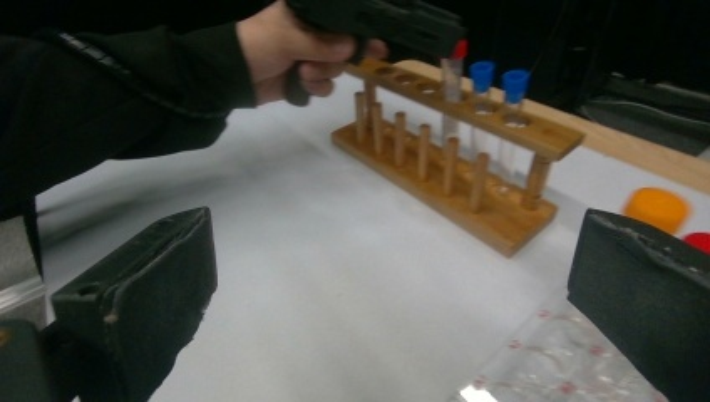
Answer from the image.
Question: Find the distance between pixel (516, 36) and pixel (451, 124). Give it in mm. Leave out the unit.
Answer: 1303

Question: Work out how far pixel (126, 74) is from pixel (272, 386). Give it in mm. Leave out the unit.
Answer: 249

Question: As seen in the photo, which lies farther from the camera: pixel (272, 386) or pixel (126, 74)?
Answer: pixel (126, 74)

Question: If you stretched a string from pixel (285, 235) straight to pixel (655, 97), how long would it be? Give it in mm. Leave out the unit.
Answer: 2059

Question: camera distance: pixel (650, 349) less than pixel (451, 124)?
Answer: yes

